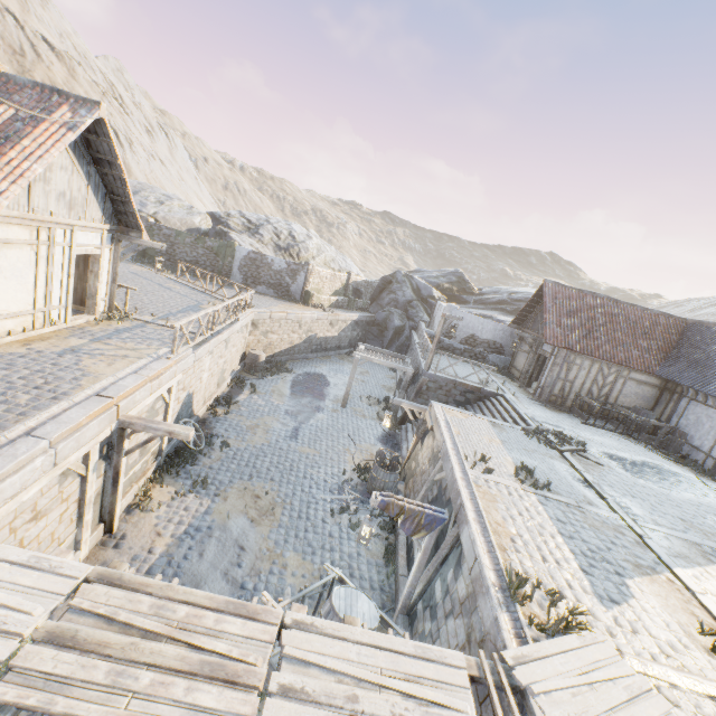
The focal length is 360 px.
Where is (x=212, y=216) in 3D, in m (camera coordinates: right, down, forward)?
(-13.97, -13.54, 34.25)

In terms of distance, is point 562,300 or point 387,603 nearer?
point 387,603

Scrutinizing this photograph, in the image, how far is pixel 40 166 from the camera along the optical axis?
741 centimetres

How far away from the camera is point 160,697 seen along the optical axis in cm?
297

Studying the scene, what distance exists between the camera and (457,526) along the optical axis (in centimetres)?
746

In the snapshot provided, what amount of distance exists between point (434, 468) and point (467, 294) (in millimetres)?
33109

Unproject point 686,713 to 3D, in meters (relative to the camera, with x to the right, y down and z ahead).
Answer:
(4.02, 4.34, 4.38)

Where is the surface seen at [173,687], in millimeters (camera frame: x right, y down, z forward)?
(-1567, 2806, 3049)

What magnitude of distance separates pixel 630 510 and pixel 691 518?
2.23m

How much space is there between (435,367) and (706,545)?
11.0m

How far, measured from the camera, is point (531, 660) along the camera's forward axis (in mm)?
4246

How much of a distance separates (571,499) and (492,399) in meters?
8.81

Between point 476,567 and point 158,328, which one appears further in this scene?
point 158,328

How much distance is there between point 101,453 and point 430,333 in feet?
66.3

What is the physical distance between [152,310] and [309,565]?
39.2ft

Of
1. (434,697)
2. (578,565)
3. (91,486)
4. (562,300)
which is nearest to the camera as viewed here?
(434,697)

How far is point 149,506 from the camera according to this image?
9.37 m

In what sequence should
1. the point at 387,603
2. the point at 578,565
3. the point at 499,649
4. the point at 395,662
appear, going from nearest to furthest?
the point at 395,662
the point at 499,649
the point at 578,565
the point at 387,603

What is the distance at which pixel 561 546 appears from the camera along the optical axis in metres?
6.95

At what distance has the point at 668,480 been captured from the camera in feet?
40.1

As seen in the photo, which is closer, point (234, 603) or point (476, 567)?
point (234, 603)

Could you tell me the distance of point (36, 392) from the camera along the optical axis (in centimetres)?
711

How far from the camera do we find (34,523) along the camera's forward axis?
19.2 feet
